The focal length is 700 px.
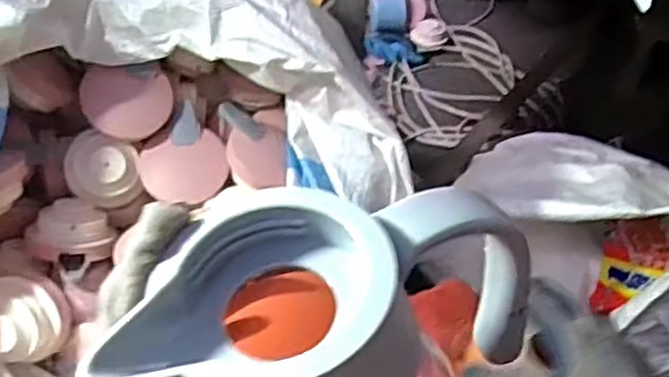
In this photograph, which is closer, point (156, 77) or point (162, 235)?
point (162, 235)

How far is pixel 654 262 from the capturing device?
3.177ft

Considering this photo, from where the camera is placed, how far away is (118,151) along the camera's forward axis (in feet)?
2.278

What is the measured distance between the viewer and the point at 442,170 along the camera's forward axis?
1.206m

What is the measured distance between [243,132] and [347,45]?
136 mm

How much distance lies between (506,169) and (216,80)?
0.407m

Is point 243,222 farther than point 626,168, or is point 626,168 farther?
point 626,168

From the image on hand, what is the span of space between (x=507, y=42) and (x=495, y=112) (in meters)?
0.519

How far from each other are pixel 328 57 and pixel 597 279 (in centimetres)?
61.0

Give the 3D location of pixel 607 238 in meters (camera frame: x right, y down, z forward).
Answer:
(0.398, 0.072, 1.016)

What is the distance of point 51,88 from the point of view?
706 mm

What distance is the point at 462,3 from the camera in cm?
173.9

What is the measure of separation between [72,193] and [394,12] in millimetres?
1017

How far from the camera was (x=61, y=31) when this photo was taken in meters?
0.644

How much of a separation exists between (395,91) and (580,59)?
0.455 metres

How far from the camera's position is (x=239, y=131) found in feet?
2.330

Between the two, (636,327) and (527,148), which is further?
(527,148)

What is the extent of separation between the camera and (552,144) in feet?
3.113

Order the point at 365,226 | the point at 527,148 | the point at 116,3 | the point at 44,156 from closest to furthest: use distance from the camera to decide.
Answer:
the point at 365,226, the point at 116,3, the point at 44,156, the point at 527,148

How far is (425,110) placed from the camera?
4.617 feet

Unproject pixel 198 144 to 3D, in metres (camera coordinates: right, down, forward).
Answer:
(-0.139, -0.045, 0.713)

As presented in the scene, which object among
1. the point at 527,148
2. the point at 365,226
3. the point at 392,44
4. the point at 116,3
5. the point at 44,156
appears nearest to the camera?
the point at 365,226

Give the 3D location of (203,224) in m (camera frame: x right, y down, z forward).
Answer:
(-0.048, 0.013, 0.258)
